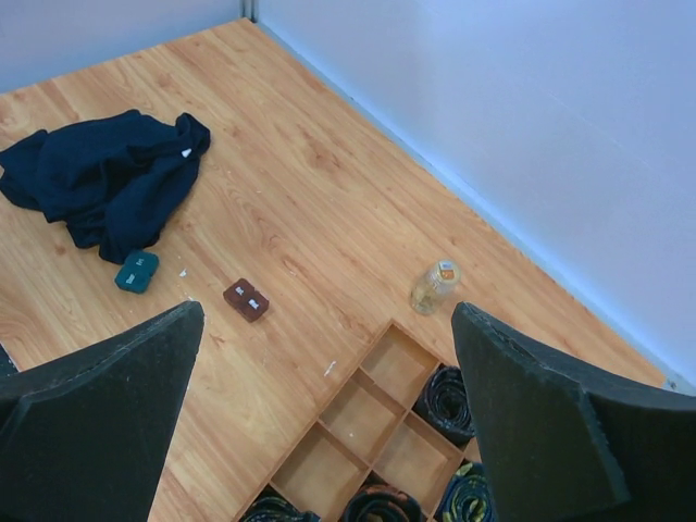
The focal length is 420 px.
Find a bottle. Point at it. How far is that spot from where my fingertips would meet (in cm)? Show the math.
Where the fingertips would meet: pixel (326, 314), depth: about 14.9 cm
Bottle: pixel (438, 282), depth: about 59.0 cm
Ahead = object depth - fingertip depth = 59.0 - 14.9 = 44.1 cm
Right of the fingertips: about 13.7 cm
Down from the fingertips: about 1.3 cm
Distance = sqrt(ahead^2 + right^2 + down^2) = sqrt(44.1^2 + 13.7^2 + 1.3^2) = 46.2 cm
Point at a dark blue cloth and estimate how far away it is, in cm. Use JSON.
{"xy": [112, 176], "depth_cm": 61.4}
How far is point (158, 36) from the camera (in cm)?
87.4
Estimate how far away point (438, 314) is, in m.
0.661
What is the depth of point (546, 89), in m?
0.618
